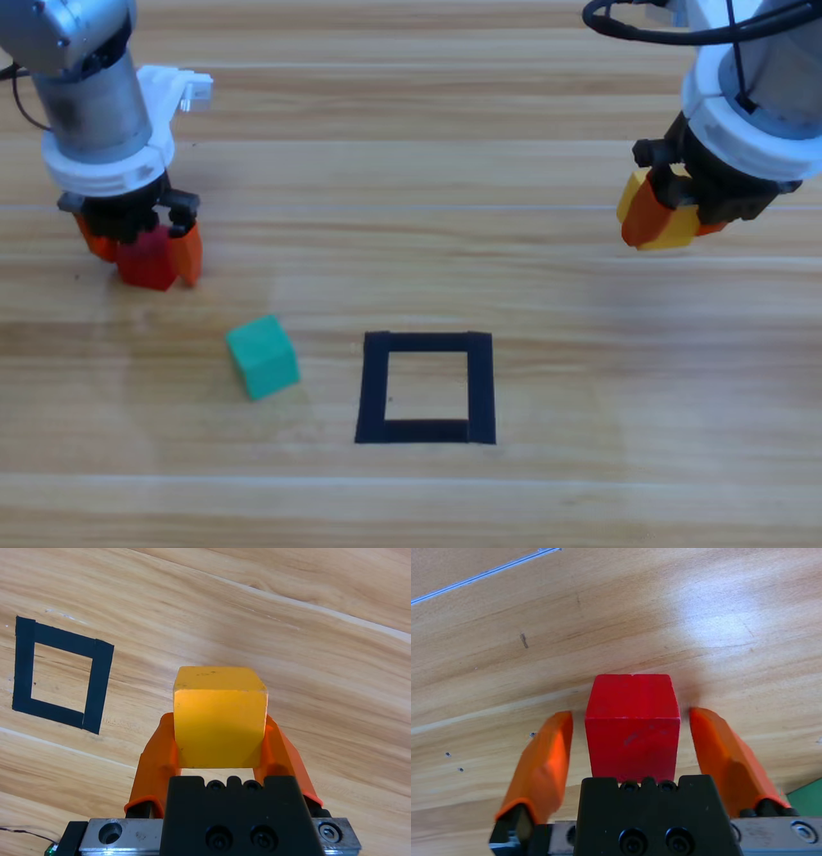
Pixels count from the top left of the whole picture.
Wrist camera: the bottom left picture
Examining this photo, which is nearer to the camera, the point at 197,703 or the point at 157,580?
the point at 197,703

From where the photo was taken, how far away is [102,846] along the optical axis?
0.243ft

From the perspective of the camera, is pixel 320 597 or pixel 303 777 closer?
pixel 303 777

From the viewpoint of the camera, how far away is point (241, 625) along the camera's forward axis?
23.6 centimetres

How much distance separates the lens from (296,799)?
0.243 ft

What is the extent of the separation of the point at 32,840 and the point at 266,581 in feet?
1.403

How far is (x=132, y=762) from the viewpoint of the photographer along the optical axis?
0.290 meters

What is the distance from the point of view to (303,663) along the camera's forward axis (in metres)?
0.242

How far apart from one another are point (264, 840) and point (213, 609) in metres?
0.210

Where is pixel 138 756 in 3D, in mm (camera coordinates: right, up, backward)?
(-76, -56, -287)

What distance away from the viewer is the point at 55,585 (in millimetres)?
238

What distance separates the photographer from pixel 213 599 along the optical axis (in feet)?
0.759

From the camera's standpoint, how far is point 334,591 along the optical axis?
0.221 metres

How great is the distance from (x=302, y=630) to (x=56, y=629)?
0.789 feet

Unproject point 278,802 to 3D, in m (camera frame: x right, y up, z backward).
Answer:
(0.021, -0.028, -0.074)

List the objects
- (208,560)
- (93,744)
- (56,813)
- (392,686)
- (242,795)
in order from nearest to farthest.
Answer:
(242,795), (208,560), (392,686), (93,744), (56,813)

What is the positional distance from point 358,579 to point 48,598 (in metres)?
0.287
